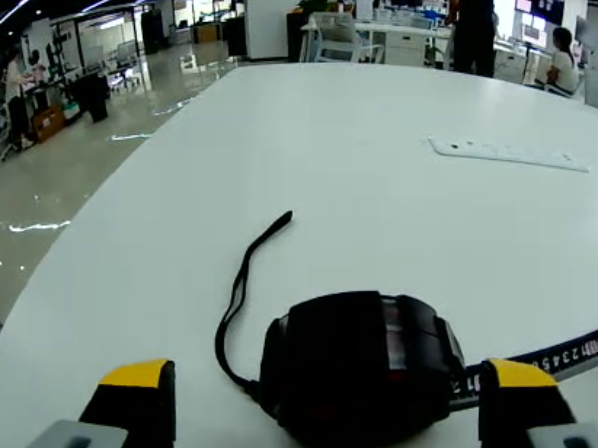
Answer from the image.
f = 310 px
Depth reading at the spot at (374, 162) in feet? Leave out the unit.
1.1
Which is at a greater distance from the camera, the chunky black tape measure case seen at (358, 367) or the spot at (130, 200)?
spot at (130, 200)
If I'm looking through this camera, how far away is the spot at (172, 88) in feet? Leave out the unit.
12.1
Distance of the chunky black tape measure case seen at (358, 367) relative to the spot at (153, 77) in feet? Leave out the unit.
17.7
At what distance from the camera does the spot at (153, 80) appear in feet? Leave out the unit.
13.6
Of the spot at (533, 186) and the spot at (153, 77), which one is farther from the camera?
spot at (153, 77)
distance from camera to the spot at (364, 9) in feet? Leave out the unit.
13.3
